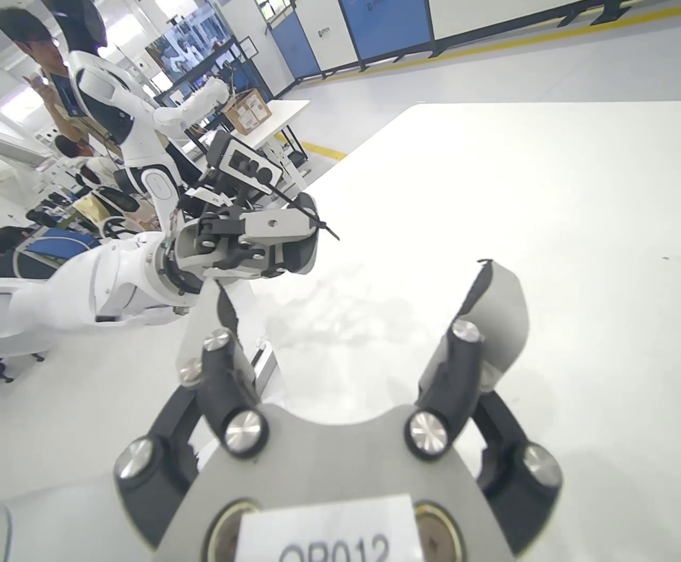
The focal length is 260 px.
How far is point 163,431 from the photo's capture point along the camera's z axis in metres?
0.070

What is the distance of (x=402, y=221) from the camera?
0.385 meters

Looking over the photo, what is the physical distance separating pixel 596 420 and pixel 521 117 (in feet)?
1.460

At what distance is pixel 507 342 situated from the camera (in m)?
0.081

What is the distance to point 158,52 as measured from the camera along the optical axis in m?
3.832

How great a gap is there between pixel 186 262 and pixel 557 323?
0.330 meters

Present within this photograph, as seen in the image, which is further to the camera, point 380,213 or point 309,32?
point 309,32

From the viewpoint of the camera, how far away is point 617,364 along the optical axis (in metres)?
0.182

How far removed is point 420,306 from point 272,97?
600.6 cm

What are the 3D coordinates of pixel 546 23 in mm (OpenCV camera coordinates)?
(1683, -2016, 1954)

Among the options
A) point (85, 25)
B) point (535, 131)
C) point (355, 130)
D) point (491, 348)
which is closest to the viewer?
point (491, 348)

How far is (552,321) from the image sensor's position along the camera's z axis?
0.710 ft

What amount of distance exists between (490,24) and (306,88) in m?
3.495

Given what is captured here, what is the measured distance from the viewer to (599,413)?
0.171 metres

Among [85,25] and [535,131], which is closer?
[535,131]

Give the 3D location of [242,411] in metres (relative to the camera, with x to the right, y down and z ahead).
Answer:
(-0.028, 0.040, 0.067)

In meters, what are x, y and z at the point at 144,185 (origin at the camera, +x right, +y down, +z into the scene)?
(-1.199, -0.503, 1.442)

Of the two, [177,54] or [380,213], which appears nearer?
[380,213]

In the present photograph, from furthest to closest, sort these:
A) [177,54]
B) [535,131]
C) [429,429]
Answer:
[177,54], [535,131], [429,429]

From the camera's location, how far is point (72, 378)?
82.75 inches

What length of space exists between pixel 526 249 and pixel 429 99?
7.974 feet

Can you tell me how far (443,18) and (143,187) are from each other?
10.375 ft

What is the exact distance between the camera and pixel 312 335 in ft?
1.084
